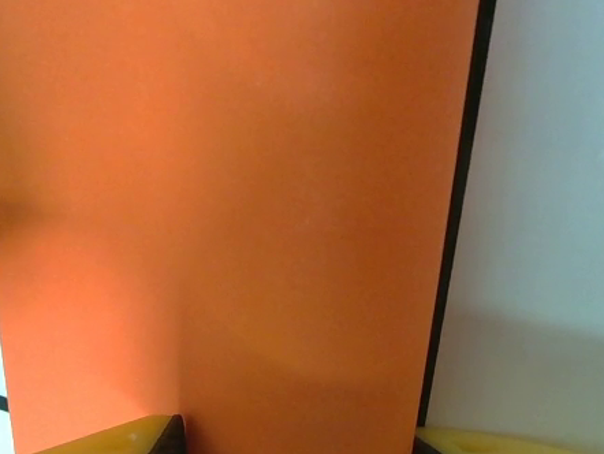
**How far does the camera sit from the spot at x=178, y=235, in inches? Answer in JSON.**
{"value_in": 3.1}

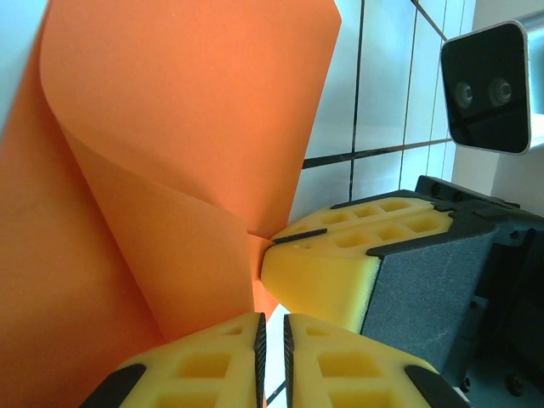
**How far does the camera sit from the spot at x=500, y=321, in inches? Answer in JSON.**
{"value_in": 4.3}

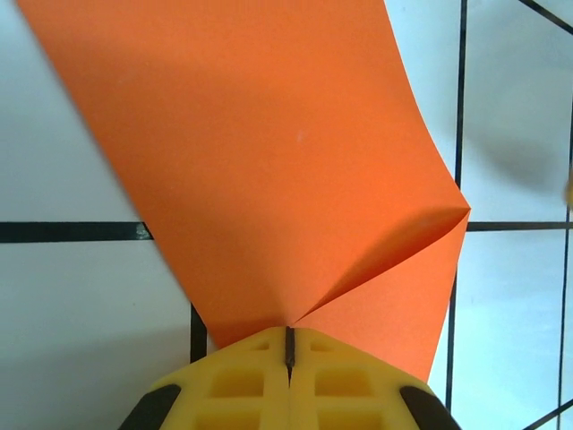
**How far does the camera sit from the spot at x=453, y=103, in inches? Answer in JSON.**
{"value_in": 5.2}

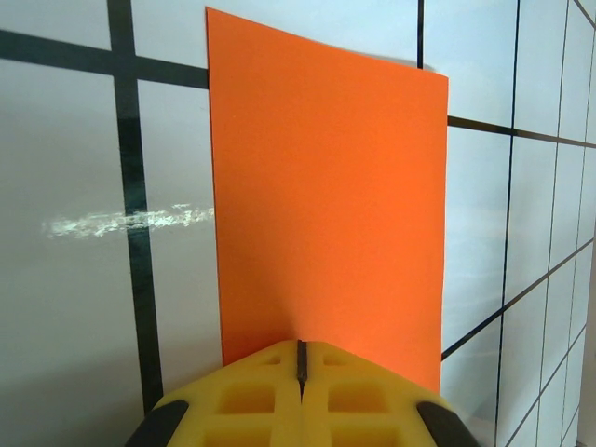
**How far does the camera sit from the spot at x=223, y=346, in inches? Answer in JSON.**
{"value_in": 3.2}

